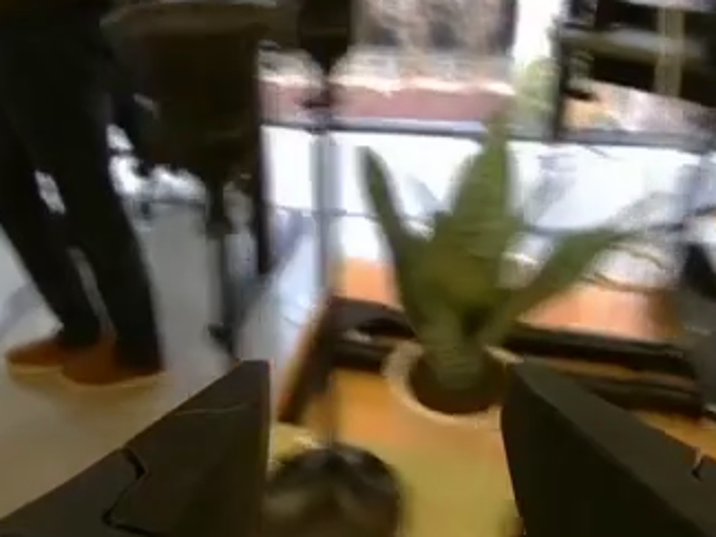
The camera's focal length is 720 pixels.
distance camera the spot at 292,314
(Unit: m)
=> approx. 2.15 metres
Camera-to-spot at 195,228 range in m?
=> approx. 2.60 metres
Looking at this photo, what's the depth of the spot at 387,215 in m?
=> approx. 0.44 metres
